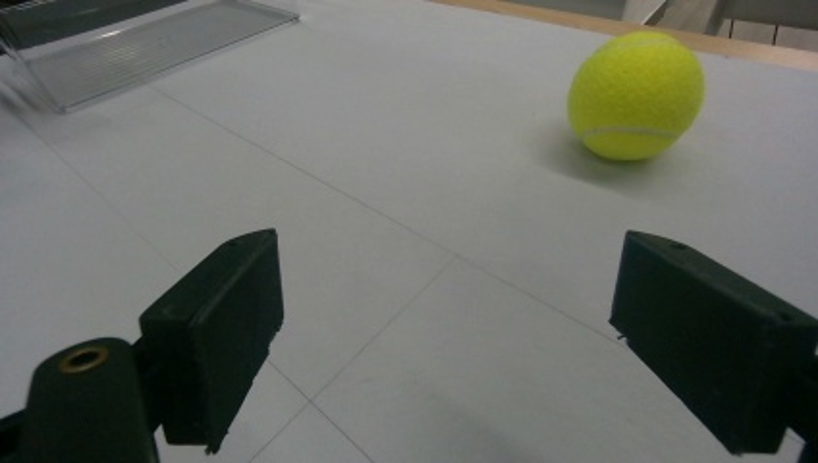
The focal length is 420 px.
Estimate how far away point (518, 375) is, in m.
0.160
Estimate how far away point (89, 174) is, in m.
0.274
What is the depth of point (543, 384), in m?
0.156
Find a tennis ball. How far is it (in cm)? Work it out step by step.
Position in the image: (637, 87)
Edges: (594, 54), (678, 138)
Size in the image = √((678 − 594)² + (138 − 54)²) = 119 px
True size ≈ 6.2 cm
Depth = focal length × true size ÷ size in the image = 420 × 6.2 ÷ 119 = 21.9 cm
